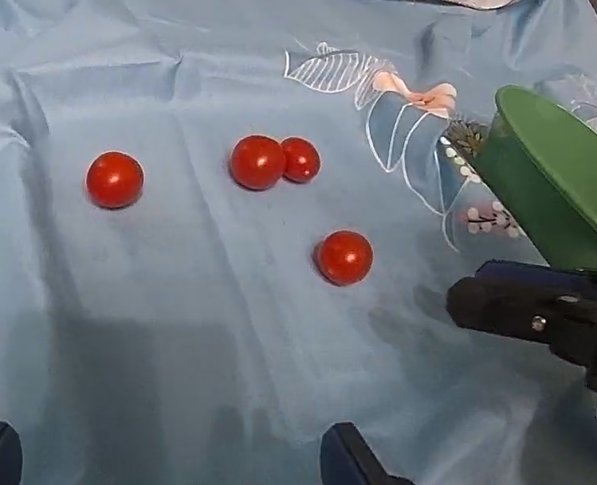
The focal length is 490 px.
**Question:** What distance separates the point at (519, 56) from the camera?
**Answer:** 28.6 in

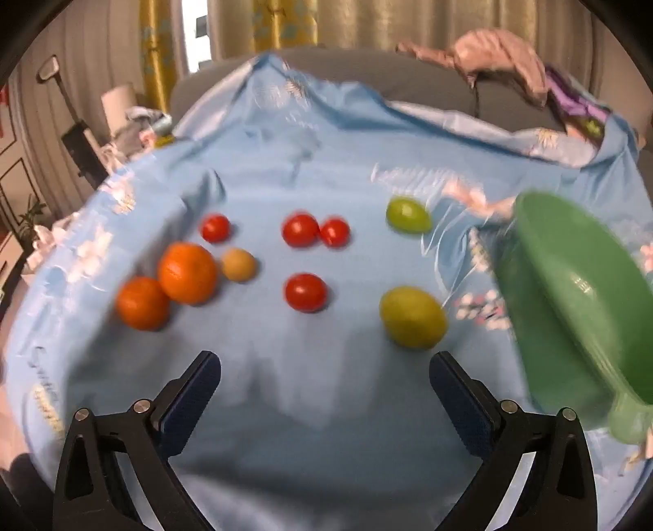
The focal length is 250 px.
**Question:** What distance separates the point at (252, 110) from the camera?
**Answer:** 16.4 in

